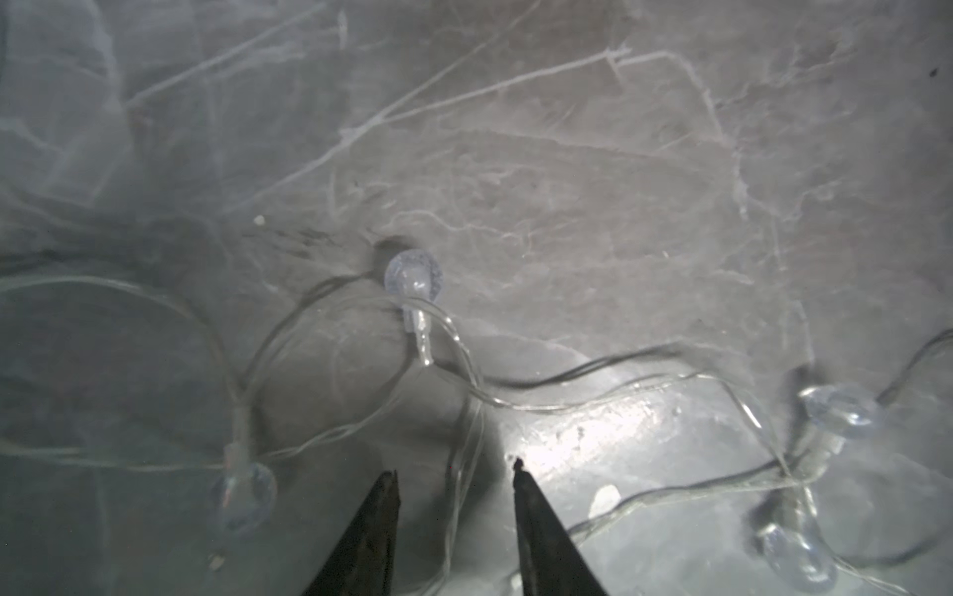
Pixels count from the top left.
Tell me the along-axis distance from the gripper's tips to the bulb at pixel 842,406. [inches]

1.1 inches

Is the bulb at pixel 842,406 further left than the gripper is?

no

